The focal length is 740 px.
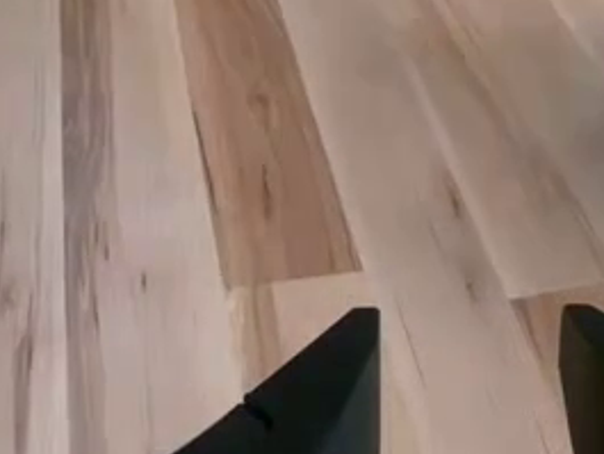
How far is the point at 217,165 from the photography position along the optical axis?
0.262m

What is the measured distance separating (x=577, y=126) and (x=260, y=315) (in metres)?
0.157

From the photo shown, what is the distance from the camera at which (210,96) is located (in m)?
0.283

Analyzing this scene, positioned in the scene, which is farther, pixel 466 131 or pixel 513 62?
pixel 513 62

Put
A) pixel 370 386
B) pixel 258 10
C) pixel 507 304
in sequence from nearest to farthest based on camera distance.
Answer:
pixel 370 386, pixel 507 304, pixel 258 10

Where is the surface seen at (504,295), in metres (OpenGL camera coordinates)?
(0.066, -0.022, -0.236)

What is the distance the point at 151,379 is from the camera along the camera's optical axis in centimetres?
21.0

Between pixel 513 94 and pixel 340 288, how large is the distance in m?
0.126

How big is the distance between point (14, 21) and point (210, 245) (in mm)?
132

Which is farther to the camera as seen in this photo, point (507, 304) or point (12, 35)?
point (12, 35)

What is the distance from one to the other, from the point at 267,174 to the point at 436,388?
0.314 feet

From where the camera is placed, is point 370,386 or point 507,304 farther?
point 507,304

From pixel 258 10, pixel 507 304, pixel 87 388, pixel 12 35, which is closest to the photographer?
pixel 87 388

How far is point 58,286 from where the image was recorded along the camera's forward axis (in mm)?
226

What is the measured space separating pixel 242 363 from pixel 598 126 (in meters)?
0.179

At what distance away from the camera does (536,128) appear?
288 millimetres

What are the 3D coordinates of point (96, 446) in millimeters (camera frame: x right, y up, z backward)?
(-51, -55, -197)

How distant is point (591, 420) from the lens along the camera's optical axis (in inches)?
3.41

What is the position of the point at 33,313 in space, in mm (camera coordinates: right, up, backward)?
(-74, -24, -220)

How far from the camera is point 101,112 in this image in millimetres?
273

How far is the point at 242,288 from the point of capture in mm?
230

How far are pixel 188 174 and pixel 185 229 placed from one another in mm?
24

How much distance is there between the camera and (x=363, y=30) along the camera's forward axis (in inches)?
12.54
